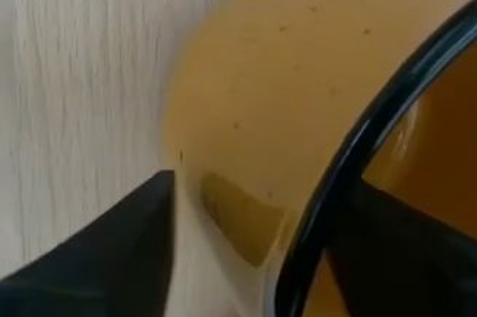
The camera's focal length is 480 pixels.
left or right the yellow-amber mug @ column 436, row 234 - right
